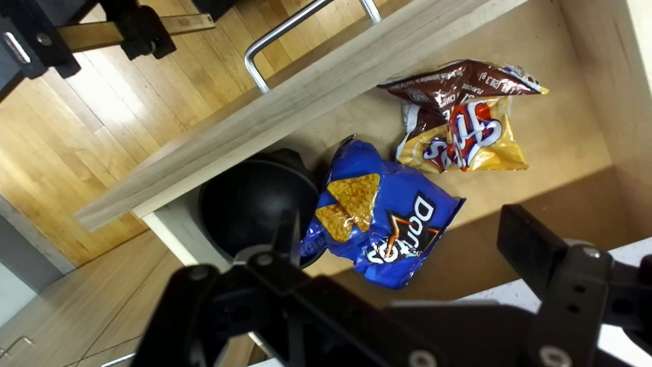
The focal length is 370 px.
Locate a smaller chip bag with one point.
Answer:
[469,123]

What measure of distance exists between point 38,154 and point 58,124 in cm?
15.5

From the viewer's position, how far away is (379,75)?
0.743ft

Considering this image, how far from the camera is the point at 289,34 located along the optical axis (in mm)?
969

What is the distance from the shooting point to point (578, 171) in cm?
33.0

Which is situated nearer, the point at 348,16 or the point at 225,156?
the point at 225,156

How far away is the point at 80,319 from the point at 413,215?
87.9cm

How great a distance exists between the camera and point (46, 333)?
2.910ft

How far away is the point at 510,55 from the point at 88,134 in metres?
1.255

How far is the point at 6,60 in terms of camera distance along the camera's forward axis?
0.885 ft

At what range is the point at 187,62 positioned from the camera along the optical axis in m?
1.032

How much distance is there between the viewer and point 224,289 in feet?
0.363

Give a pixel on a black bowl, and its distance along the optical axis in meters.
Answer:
(249, 204), 0.353 meters

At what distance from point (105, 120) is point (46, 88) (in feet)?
0.605

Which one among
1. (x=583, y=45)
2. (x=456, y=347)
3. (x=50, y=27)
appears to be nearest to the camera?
(x=456, y=347)

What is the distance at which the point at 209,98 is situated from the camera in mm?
1072

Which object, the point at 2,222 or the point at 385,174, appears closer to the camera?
the point at 385,174

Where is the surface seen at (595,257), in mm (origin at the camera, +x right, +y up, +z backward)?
(81, -22, -113)

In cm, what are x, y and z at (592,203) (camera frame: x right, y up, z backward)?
(23.9, -1.8, -33.9)
